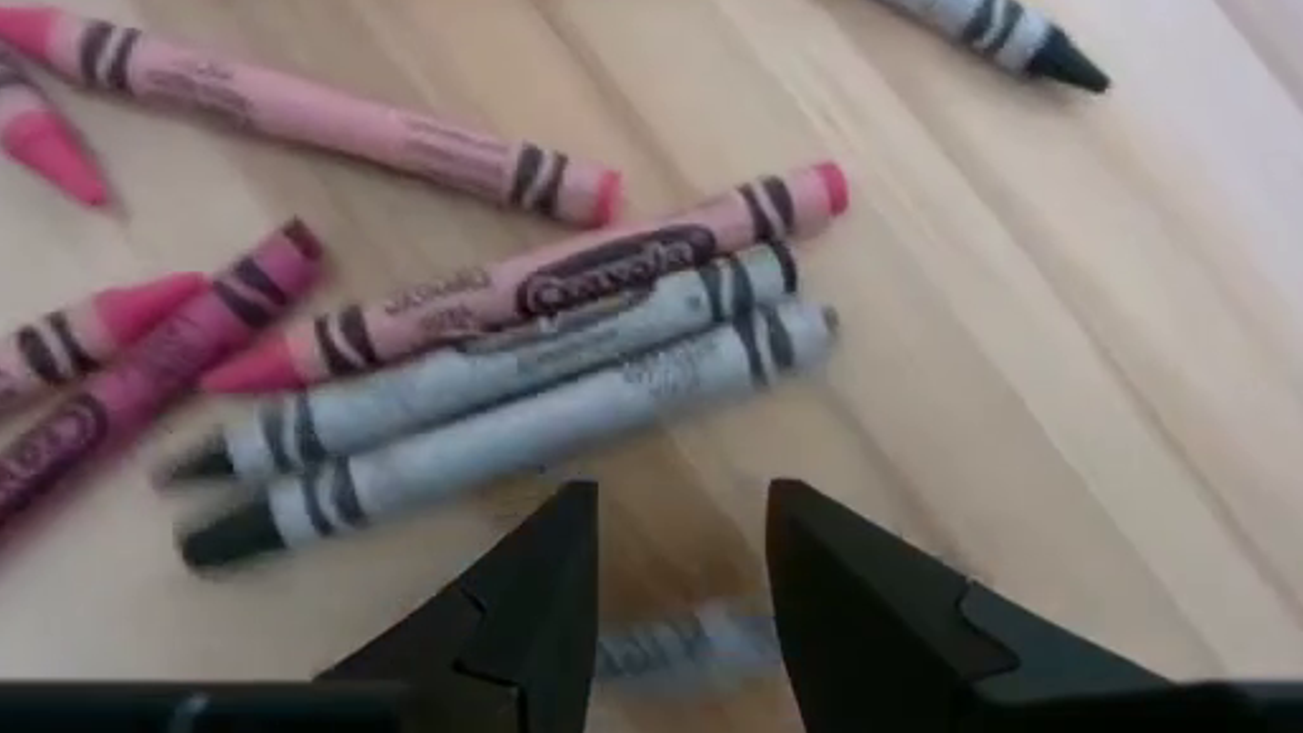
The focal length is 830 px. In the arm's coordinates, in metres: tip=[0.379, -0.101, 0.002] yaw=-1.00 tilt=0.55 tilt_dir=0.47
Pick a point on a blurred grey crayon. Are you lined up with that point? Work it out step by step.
Blurred grey crayon: at (680, 650)
Spot straight below the gripper: (693, 508)
Offset right in the picture ≈ -0.002 m
Offset up in the picture ≈ -0.018 m
Picture right, in the arm's axes = (cos(yaw), sin(yaw)) = (cos(-1.00), sin(-1.00)) = (0.540, -0.841)
Picture up, in the arm's axes = (-sin(yaw), cos(yaw)) = (0.841, 0.540)
Move = offset right × picture right + offset up × picture up = -0.002 × (0.540, -0.841) + (-0.018) × (0.841, 0.540) = (-0.016, -0.008) m
Goal = tip + move = (0.379, -0.101) + (-0.016, -0.008) = (0.363, -0.109) m
Distance to move = √((-0.016)² + (-0.008)²) = 0.018 m
Lined up (within 0.02 m)? 0.018 < 0.02, so yes
